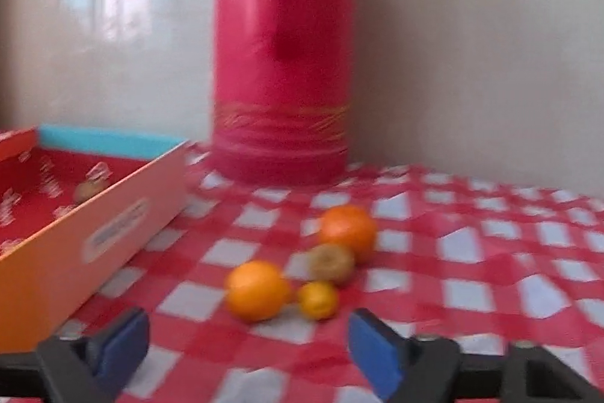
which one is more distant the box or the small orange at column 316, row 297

the small orange

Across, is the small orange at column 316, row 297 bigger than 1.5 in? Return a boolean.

false

